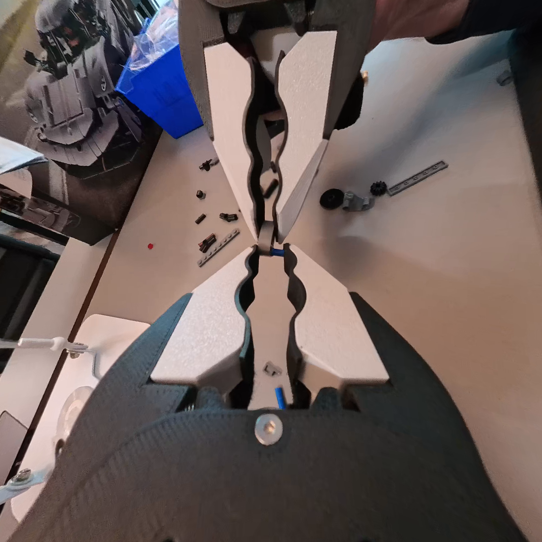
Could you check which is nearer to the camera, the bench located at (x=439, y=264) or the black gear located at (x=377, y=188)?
the bench
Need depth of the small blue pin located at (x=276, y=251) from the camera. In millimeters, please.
144 millimeters
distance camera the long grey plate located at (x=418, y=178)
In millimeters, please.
196 millimeters
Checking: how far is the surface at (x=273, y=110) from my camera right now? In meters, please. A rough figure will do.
0.14 meters
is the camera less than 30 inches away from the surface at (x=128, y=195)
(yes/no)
yes
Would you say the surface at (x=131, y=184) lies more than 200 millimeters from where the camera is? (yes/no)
yes
